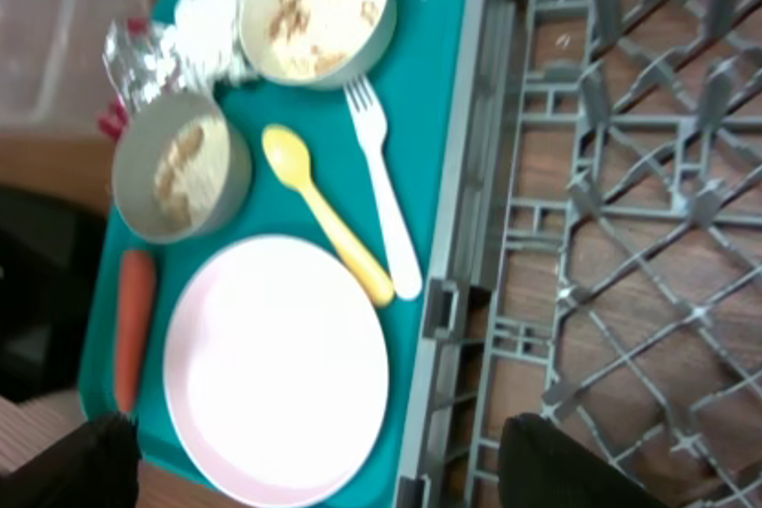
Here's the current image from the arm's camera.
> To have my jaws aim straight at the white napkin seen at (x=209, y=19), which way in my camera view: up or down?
up
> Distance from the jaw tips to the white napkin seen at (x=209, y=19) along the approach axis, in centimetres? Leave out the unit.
41.2
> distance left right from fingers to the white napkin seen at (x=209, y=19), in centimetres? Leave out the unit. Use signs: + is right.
-8.6
